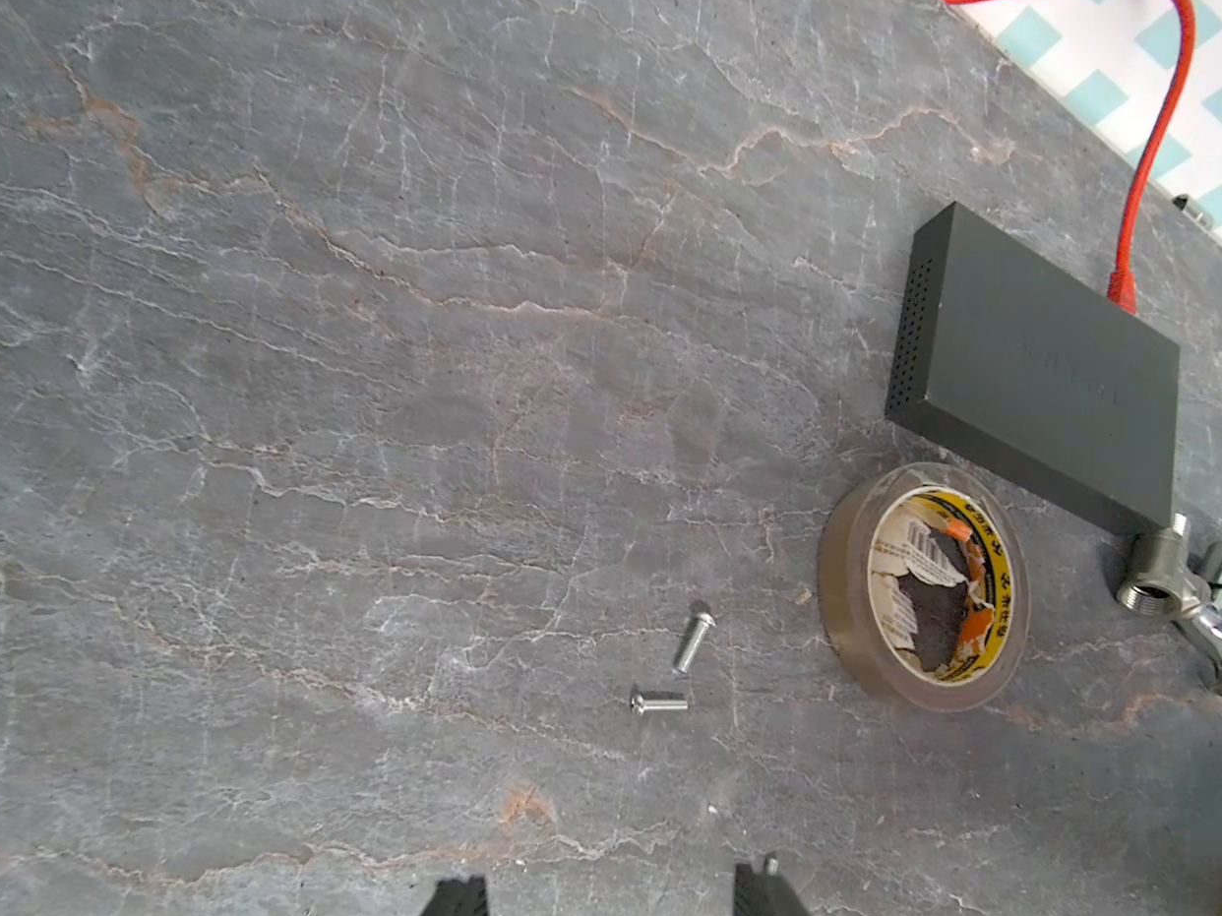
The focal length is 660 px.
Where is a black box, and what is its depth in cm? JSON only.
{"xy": [1035, 378], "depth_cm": 31.0}
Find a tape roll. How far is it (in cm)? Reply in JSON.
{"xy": [930, 488], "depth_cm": 28.6}
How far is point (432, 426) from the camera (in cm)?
23.8
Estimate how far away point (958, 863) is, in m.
0.285
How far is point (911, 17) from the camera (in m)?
0.357
